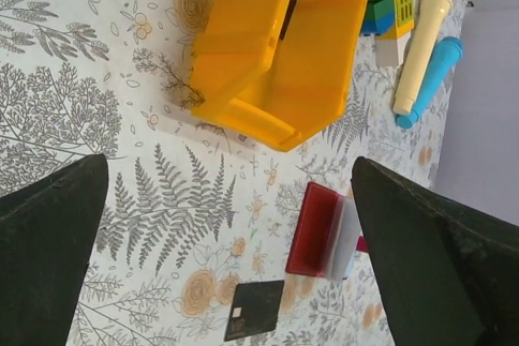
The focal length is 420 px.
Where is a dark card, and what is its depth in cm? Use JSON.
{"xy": [255, 305], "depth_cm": 42.2}
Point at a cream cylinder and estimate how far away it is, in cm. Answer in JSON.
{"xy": [436, 0], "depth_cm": 67.0}
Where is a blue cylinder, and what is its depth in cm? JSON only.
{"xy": [448, 50], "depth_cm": 73.4}
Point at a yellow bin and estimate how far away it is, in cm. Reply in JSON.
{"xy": [271, 88], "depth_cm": 40.3}
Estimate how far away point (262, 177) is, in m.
0.412
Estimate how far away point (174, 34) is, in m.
0.316
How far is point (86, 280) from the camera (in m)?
0.277
